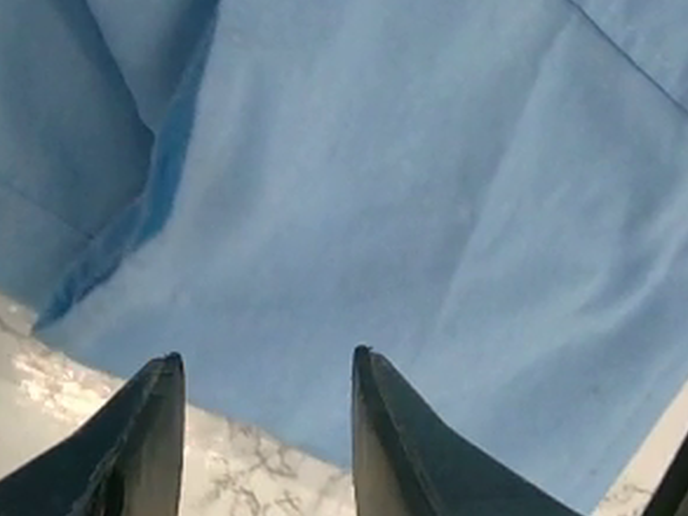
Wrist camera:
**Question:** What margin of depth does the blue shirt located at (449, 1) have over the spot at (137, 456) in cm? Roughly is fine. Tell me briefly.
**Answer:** Around 10cm deeper.

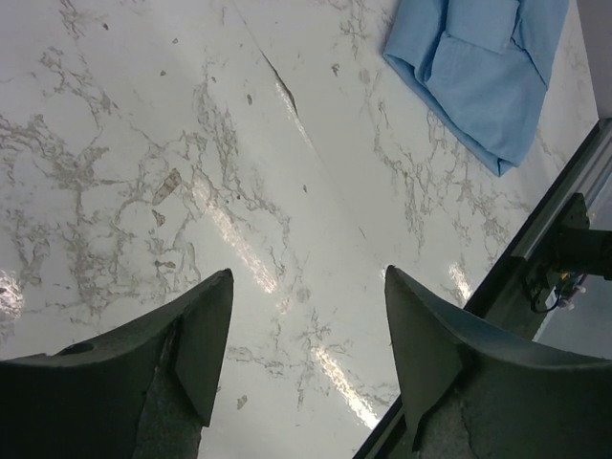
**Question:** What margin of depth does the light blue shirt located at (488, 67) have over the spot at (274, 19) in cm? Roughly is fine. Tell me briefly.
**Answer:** Around 10cm deeper.

